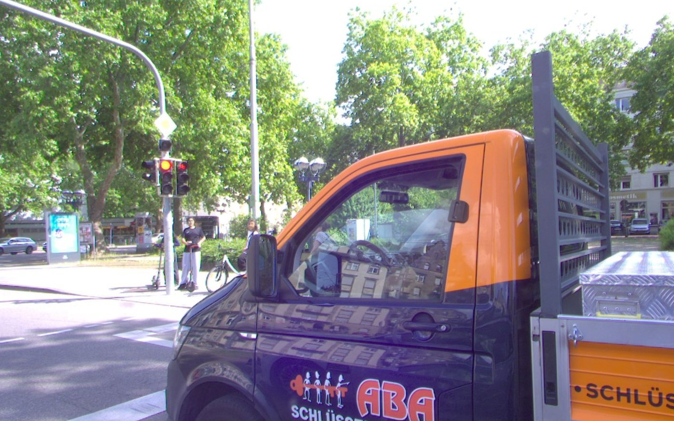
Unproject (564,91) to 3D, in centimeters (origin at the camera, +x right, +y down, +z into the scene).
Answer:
(75, -37, 152)

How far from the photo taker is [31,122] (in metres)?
20.8

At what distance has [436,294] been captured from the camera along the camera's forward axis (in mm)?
3443

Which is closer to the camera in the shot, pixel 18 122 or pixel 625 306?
pixel 625 306

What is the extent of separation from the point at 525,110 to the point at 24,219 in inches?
3423

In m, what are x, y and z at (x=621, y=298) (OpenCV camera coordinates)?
(1.68, 0.50, 2.64)

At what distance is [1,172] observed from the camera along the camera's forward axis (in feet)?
167

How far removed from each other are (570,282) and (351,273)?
115cm

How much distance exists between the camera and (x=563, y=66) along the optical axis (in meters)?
1.58

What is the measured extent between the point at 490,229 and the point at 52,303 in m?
11.6

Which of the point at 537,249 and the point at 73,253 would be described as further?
the point at 73,253

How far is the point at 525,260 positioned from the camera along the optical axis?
1639 millimetres

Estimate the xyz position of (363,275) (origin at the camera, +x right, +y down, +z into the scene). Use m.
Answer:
(0.15, 0.32, 2.37)

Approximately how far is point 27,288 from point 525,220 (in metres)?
16.0

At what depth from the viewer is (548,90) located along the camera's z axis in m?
1.42

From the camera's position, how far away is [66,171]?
208 ft

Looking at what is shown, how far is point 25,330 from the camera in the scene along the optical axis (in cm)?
775

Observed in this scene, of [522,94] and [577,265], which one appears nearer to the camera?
[522,94]

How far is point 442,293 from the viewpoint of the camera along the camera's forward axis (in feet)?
11.2

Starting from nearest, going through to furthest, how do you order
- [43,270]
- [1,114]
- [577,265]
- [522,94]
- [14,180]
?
[522,94] < [577,265] < [43,270] < [1,114] < [14,180]

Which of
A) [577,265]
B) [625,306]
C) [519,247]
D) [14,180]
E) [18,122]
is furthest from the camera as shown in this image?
[14,180]

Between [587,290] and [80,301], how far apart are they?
36.3ft

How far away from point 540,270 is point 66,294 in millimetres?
13511
